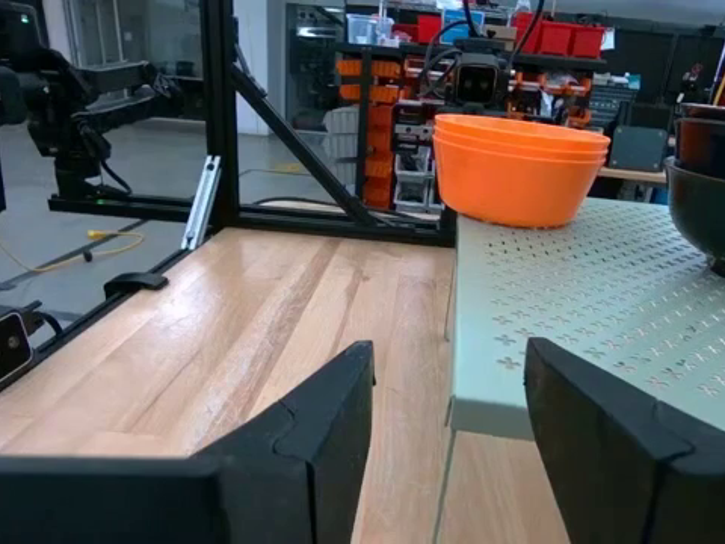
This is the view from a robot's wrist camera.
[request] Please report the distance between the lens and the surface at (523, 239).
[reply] 0.28 meters.
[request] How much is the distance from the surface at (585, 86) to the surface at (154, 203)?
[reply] 2.14 meters.
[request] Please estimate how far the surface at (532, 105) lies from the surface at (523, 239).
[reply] 2.29 meters.
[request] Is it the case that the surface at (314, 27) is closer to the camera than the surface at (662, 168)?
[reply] No.
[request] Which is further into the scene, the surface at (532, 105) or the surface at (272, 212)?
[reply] The surface at (532, 105).
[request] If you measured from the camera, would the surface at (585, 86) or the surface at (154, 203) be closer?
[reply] The surface at (154, 203).
